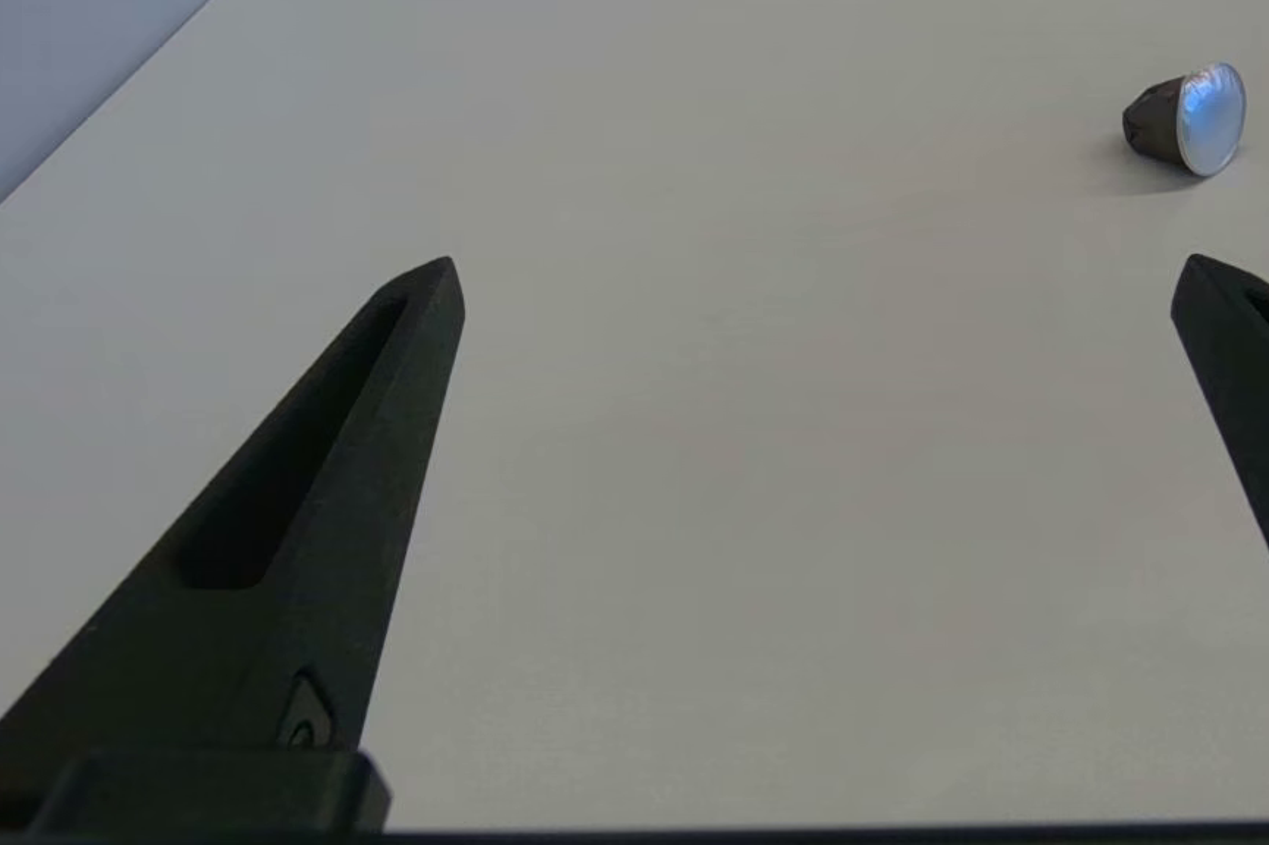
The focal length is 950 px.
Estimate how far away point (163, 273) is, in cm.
33.9
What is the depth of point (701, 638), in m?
0.20
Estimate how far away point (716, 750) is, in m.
0.18
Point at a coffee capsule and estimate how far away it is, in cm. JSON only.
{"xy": [1193, 121], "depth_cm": 29.7}
